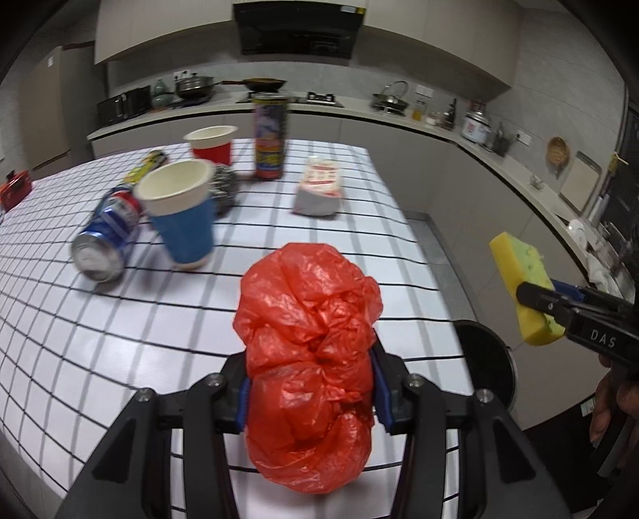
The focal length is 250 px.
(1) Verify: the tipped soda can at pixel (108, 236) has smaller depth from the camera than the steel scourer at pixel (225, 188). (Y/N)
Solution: Y
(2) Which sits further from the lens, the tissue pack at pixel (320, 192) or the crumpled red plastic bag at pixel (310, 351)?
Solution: the tissue pack
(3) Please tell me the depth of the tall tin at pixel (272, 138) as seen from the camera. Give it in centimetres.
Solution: roughly 29.8 centimetres
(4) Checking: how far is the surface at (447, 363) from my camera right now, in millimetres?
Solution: roughly 169 millimetres
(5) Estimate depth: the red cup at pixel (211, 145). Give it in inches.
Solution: roughly 10.6 inches
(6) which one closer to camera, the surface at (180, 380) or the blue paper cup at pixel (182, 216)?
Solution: the surface at (180, 380)
